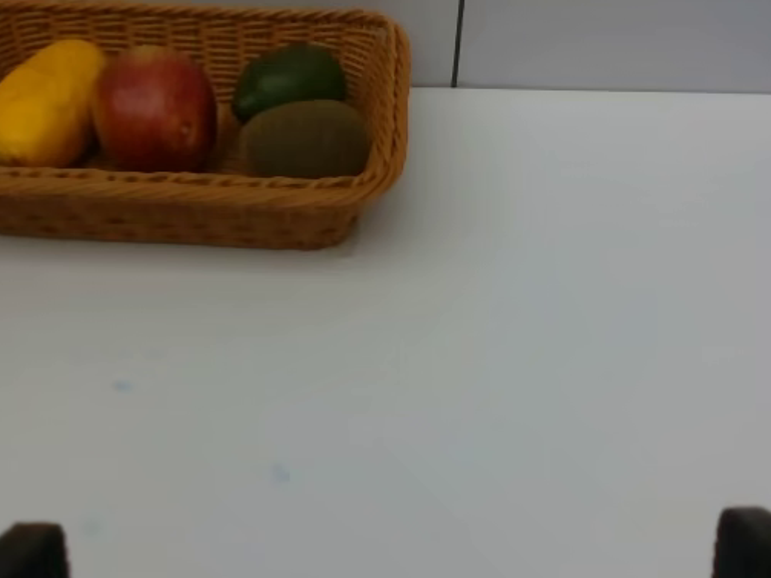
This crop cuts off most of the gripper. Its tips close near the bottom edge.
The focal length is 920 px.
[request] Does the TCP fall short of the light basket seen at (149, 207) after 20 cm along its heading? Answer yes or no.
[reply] yes
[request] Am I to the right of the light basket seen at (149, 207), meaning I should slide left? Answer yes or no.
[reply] yes
